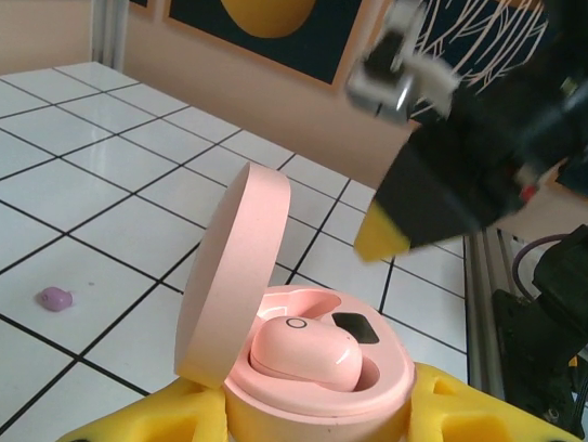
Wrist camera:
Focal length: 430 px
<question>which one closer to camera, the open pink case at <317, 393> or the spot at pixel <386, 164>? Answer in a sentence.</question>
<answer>Measured from the camera, the closer of the open pink case at <317, 393> and the spot at pixel <386, 164> is the open pink case at <317, 393>.</answer>
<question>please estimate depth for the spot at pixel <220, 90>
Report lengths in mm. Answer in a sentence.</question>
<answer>The distance from the camera to the spot at pixel <220, 90> is 780 mm.</answer>
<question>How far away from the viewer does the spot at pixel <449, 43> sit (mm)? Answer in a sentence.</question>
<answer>Looking through the camera, the spot at pixel <449, 43> is about 640 mm away.</answer>
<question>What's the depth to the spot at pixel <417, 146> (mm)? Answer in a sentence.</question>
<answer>The camera is separated from the spot at pixel <417, 146> by 224 mm.</answer>
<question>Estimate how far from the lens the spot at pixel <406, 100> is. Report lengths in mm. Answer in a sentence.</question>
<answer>The z-distance from the camera to the spot at pixel <406, 100> is 249 mm.</answer>
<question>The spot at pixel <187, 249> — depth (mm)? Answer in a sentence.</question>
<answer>Judging by eye, the spot at pixel <187, 249> is 433 mm from the camera.</answer>
